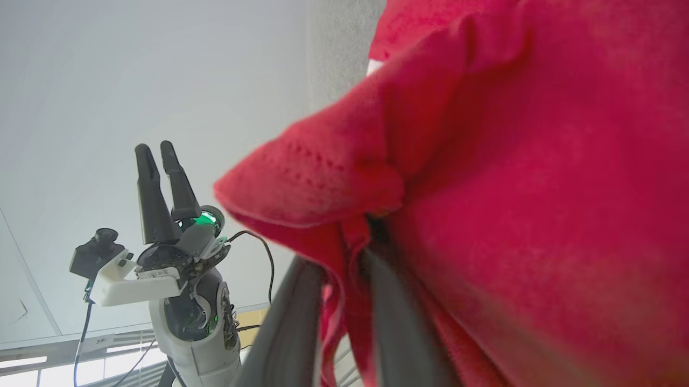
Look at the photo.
Input: what is distance between the spot at pixel (x=196, y=267) and the spot at pixel (x=190, y=273)
Report lengths in cm. Leave out the unit.
Output: 0.7
Input: Tell me the distance from the camera to the spot at pixel (x=190, y=273). Report lengths in cm. Leave out the unit.
Output: 23.6
Input: The spot at pixel (x=196, y=267) is how far from the camera in cm? Leave out the unit.
Output: 24.1
